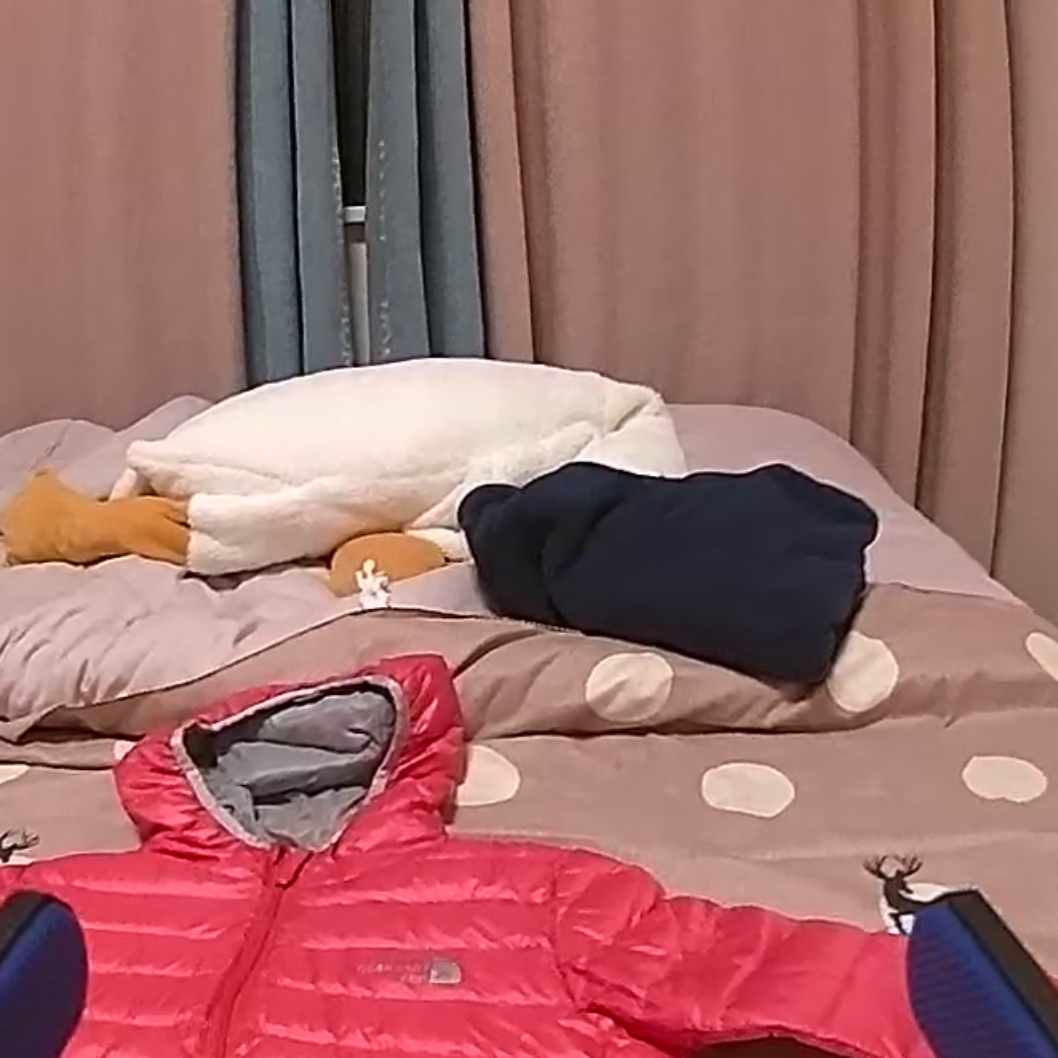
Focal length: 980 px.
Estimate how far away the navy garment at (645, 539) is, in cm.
79.9
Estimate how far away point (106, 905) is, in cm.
52.3
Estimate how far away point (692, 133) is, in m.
1.36
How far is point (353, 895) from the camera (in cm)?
54.6
